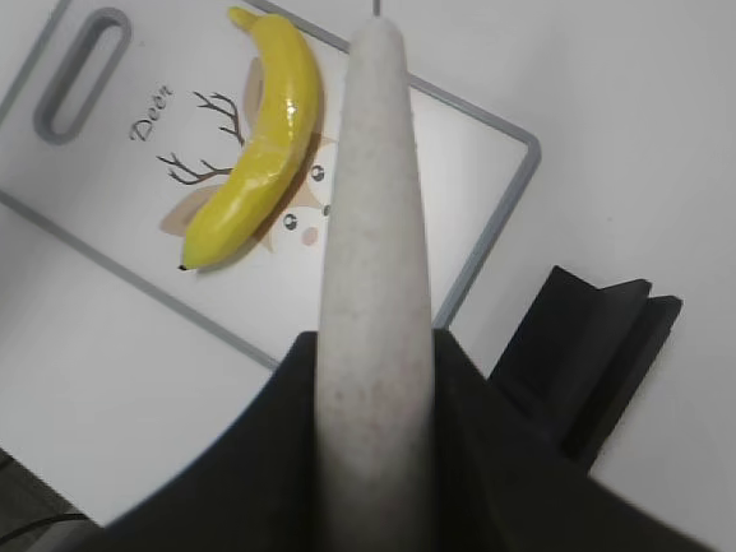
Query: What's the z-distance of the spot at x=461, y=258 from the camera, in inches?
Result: Estimated at 16 in.
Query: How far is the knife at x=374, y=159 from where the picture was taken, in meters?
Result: It's 0.12 m away.
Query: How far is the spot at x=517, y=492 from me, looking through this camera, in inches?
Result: It's roughly 3 in from the lens.
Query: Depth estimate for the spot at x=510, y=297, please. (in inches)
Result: 16 in.
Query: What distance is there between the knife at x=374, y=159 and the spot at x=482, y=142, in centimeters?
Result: About 30 cm, straight-line.
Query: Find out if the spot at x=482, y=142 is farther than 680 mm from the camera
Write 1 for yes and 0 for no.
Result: 0
